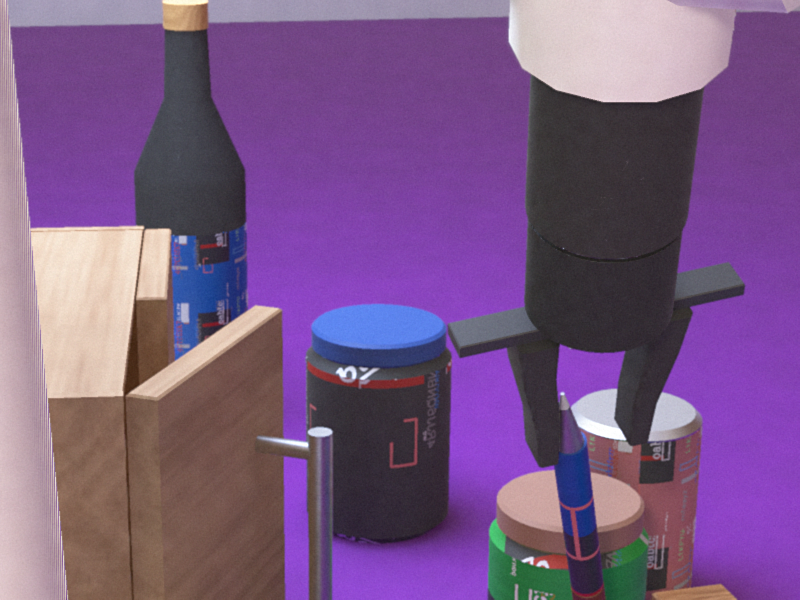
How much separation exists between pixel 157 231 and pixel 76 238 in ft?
0.141

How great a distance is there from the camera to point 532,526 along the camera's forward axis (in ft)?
2.588

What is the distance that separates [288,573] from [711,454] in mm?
337

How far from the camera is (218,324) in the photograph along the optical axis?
113.0 centimetres

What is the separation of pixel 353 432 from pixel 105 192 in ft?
3.071

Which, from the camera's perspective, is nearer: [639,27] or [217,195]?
[639,27]

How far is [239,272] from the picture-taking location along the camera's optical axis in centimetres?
113.5

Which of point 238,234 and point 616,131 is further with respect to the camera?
point 238,234

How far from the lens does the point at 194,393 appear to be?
26.53 inches

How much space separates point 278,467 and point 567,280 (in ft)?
0.776

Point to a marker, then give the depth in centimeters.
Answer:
(578,509), 68.5 centimeters

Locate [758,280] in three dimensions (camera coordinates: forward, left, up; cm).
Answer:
(154.5, -33.6, 1.8)

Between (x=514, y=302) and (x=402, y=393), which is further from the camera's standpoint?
(x=514, y=302)

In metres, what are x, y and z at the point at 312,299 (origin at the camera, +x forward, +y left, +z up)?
(1.472, 0.078, 0.000)

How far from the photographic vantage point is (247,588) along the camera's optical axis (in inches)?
29.56

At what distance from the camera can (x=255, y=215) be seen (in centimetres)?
175.2

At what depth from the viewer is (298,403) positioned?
122.7 centimetres

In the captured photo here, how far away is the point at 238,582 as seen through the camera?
74.0 centimetres
